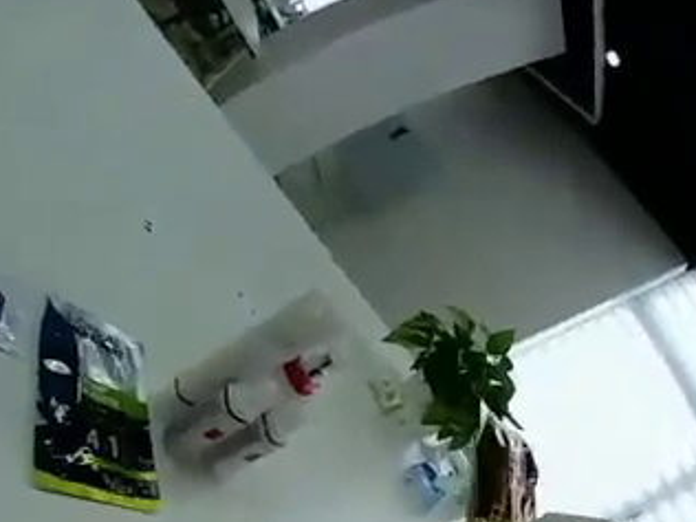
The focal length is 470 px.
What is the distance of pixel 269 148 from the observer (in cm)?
285.3

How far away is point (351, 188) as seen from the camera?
11.495 feet

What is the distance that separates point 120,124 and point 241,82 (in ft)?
7.339

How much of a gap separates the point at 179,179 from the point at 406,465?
803 millimetres

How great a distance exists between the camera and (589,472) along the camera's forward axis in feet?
6.616

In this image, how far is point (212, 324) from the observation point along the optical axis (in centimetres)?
55.6

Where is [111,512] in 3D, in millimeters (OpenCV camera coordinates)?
(-176, 156, 260)

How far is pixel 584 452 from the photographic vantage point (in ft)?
6.827

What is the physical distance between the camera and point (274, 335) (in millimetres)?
359

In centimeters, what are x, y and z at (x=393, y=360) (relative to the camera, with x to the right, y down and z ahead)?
(15.4, 34.2, 157.6)

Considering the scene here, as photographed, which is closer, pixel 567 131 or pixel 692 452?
pixel 692 452

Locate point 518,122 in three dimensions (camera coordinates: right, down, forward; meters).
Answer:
(1.264, -1.146, 3.400)

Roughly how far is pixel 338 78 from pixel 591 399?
7.739 ft

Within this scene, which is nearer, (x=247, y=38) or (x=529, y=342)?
(x=247, y=38)

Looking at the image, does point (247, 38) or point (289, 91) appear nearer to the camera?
point (247, 38)

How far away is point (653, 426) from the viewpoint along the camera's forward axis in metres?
2.006

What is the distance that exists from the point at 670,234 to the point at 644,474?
5.185 ft

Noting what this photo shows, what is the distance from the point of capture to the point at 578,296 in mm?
2515

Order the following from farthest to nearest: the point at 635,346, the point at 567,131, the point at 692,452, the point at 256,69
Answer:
1. the point at 567,131
2. the point at 256,69
3. the point at 635,346
4. the point at 692,452

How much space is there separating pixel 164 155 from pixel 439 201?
8.877ft

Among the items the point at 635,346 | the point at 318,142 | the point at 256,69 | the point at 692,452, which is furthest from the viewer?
the point at 318,142

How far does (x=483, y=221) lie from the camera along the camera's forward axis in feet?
9.820

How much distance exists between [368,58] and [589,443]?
8.270 feet
